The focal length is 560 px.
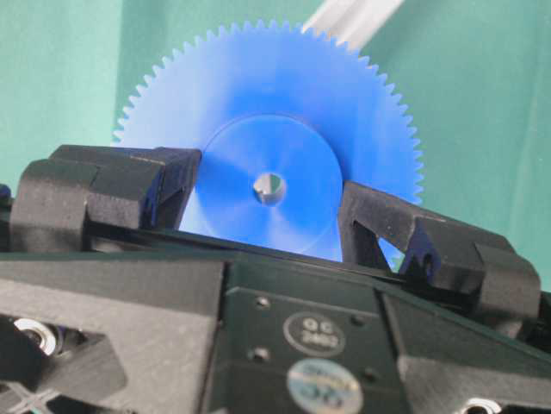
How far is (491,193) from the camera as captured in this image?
1.022 ft

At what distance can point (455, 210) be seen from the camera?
0.31m

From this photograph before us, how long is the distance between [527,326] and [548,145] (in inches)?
8.52

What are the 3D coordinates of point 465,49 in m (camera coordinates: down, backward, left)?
(-0.087, -0.296, -0.103)

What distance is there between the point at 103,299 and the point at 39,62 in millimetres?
227

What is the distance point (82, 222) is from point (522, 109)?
10.35 inches

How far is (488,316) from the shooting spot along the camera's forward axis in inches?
4.90

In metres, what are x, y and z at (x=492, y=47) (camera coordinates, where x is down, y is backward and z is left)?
(-0.089, -0.297, -0.117)

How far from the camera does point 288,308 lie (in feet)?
0.32

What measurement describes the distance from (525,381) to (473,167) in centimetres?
23.1

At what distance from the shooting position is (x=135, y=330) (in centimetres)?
9.2

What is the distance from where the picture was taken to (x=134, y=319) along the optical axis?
0.09 meters

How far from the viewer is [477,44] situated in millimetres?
296

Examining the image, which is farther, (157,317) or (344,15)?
(344,15)

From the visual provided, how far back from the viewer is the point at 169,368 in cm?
9.1

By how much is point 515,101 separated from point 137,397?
27.7 cm

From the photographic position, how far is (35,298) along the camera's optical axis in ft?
0.30

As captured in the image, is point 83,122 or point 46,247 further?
point 83,122

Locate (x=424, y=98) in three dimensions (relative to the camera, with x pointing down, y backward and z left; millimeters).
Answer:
(-62, -299, -82)

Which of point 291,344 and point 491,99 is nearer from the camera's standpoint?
point 291,344
